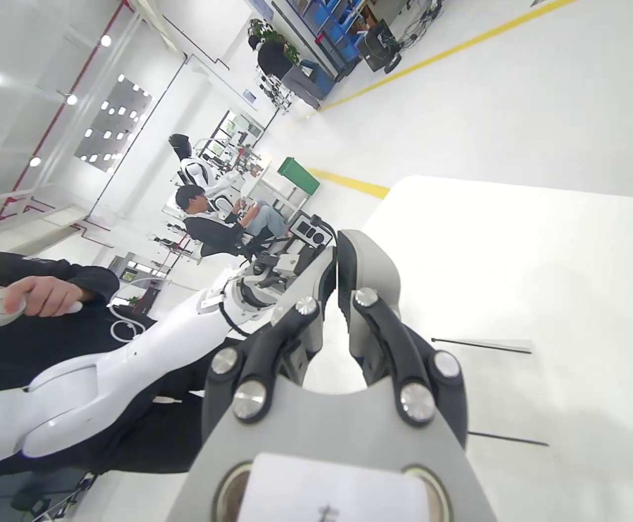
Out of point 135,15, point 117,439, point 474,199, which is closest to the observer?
point 474,199

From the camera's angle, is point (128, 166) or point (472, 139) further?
point (128, 166)

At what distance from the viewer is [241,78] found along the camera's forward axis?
548.8 cm

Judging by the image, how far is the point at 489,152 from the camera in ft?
4.028

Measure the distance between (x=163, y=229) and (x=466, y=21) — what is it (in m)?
6.729

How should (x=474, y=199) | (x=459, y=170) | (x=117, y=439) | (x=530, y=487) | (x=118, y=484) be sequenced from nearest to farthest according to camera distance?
(x=530, y=487) → (x=474, y=199) → (x=117, y=439) → (x=459, y=170) → (x=118, y=484)

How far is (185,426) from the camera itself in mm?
594

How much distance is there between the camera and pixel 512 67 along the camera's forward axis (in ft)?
4.622

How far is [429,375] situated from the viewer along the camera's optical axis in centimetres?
6.8

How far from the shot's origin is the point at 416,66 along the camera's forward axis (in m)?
2.422

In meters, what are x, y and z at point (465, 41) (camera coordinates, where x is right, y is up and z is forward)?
(1.148, 1.800, 1.953)

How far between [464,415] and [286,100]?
22.670 feet

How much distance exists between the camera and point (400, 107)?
224.1 cm

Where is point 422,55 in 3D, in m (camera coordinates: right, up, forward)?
(0.970, 2.104, 2.456)

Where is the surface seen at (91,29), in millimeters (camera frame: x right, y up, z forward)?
(-4668, 4102, 4129)

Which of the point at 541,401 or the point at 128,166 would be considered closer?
the point at 541,401

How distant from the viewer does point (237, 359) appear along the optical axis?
0.230 ft

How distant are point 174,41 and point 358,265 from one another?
7.500 meters

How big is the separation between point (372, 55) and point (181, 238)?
5527 mm

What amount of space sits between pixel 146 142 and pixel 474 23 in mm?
6594

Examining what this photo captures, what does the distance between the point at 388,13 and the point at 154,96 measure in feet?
17.395

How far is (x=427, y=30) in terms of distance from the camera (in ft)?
8.907

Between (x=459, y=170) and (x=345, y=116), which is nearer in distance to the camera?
(x=459, y=170)
